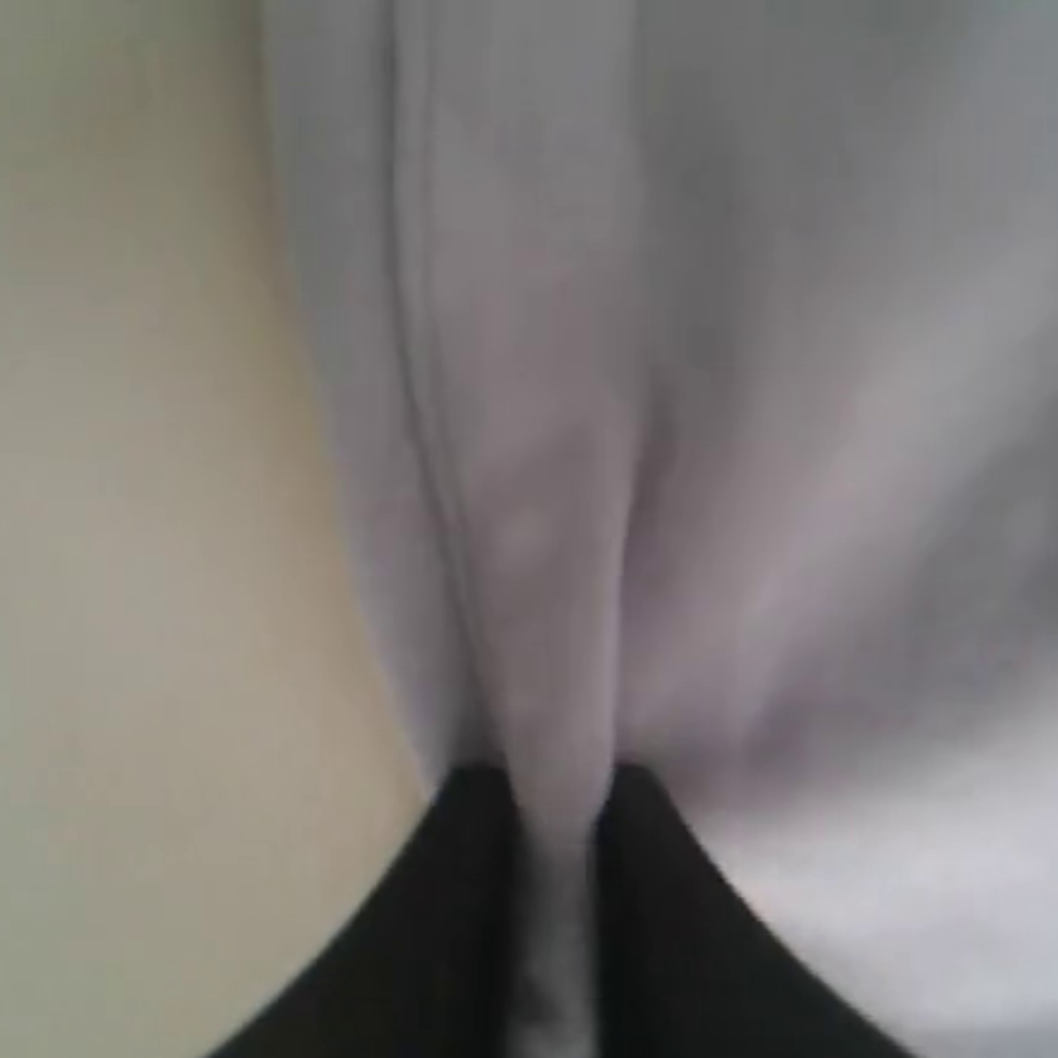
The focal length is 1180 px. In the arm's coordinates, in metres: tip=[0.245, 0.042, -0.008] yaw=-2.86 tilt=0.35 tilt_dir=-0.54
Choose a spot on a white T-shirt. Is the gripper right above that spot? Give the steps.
White T-shirt: at (548, 624)
Where the gripper would land: (559, 862)
Offset right in the picture ≈ -0.001 m
Offset up in the picture ≈ 0.024 m
Picture right, in the arm's axes = (cos(yaw), sin(yaw)) = (cos(-2.86), sin(-2.86)) = (-0.961, -0.278)
Picture up, in the arm's axes = (-sin(yaw), cos(yaw)) = (0.278, -0.961)
Move = offset right · picture right + offset up · picture up = -0.001 · (-0.961, -0.278) + 0.024 · (0.278, -0.961) = (0.008, -0.023) m
New position = tip + move = (0.245, 0.042) + (0.008, -0.023) = (0.253, 0.019) m
Distance to move = √(0.008² + (-0.023)²) = 0.024 m
Lined up (within 0.02 m)? 0.024 ≥ 0.02, so no
